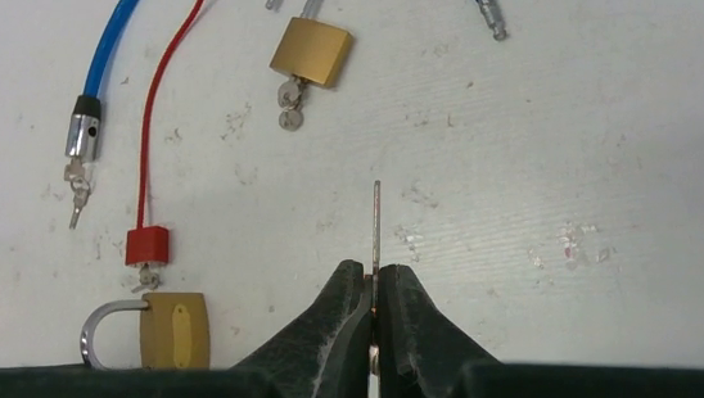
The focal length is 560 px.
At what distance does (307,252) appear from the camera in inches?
16.60

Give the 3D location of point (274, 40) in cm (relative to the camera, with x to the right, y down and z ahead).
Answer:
(-6.4, -13.2, 47.0)

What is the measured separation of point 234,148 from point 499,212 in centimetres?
23.1

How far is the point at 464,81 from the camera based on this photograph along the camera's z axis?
0.382 metres

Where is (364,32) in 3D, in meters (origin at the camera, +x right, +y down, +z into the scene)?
(0.010, -0.128, 0.428)

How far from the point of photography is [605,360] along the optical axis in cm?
31.2

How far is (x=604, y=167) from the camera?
32.9 centimetres

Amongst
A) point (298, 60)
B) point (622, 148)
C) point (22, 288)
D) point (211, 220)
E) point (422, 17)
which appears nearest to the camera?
point (622, 148)

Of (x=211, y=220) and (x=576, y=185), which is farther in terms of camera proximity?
(x=211, y=220)

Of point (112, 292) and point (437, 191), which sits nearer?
point (437, 191)

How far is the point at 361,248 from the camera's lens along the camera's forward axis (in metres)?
0.400

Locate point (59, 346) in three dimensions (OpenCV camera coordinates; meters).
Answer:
(-0.273, 0.138, 0.536)

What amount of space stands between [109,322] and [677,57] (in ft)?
1.614

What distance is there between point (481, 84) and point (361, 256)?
146mm

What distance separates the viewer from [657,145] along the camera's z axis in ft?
1.040

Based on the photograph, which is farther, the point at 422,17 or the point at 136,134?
the point at 136,134

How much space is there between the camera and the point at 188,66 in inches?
20.21

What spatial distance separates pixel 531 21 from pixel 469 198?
0.126 metres

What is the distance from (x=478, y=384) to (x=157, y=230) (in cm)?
47.4

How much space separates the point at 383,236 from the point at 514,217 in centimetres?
9.3

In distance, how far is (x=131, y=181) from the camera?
52.5cm

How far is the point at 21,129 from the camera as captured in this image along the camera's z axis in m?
0.621

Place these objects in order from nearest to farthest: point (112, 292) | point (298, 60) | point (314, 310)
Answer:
point (314, 310), point (298, 60), point (112, 292)
